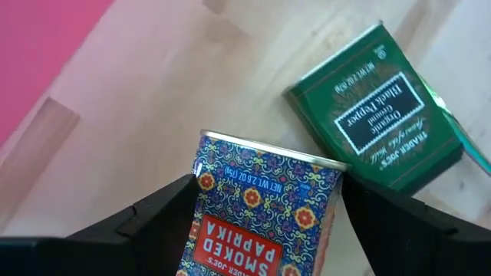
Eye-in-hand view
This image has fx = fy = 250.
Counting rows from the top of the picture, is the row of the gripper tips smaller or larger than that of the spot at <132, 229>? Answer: smaller
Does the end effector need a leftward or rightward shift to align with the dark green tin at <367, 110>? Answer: right
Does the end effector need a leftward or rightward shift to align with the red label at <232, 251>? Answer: left
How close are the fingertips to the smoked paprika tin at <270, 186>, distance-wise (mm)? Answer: 12
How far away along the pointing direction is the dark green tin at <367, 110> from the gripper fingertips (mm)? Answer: 23
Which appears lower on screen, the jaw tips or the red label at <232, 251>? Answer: the red label at <232, 251>
